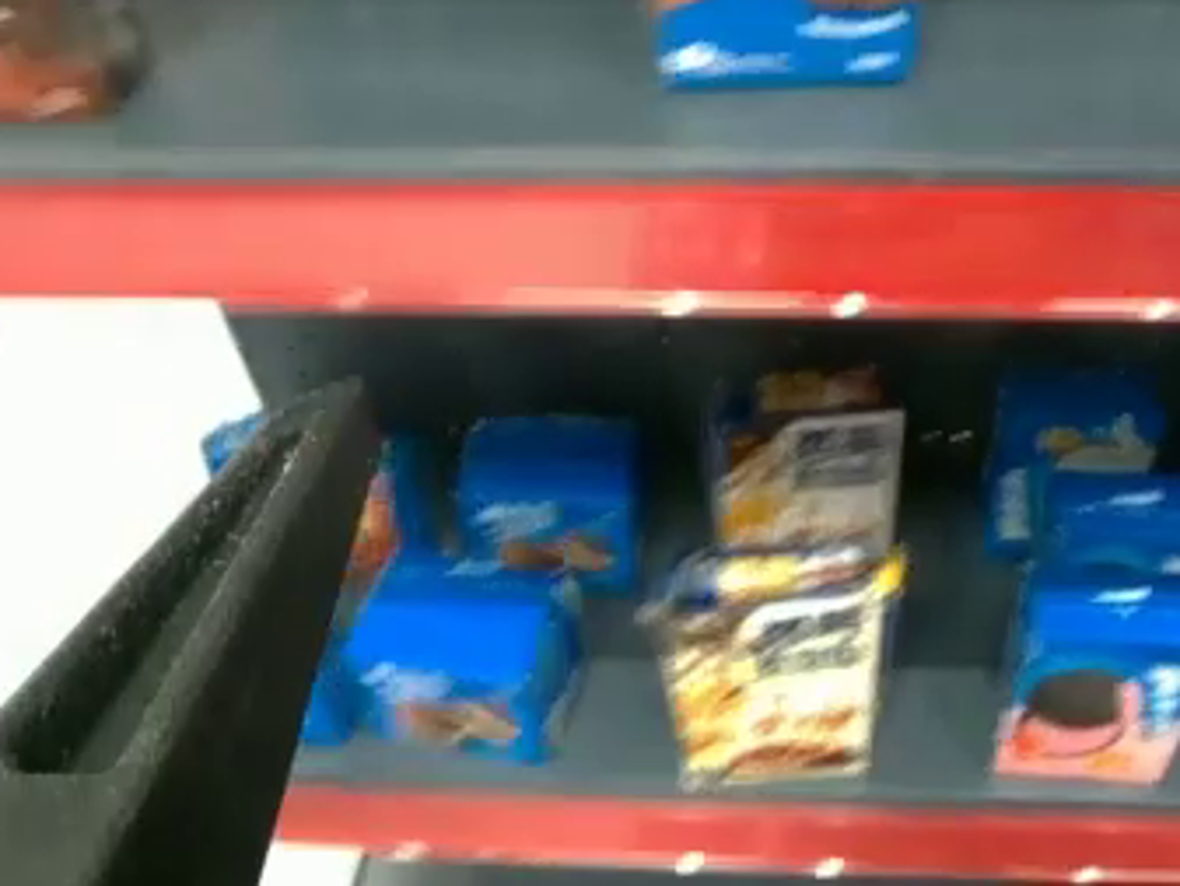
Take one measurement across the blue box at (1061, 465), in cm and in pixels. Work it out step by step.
Real span: about 9.3 cm
Endpoints: (989, 465), (1150, 465)
Span in pixels = 1150 - 989 = 161 px
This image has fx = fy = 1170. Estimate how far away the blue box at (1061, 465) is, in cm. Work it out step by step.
Depth = focal length * real span / span in pixels = 1170 * 9.3 / 161 = 67.6 cm
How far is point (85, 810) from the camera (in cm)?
7.5
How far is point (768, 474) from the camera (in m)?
0.661
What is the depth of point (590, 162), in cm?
35.0
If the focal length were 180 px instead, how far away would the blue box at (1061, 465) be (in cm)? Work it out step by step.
Depth = focal length * real span / span in pixels = 180 * 9.3 / 161 = 10.4 cm
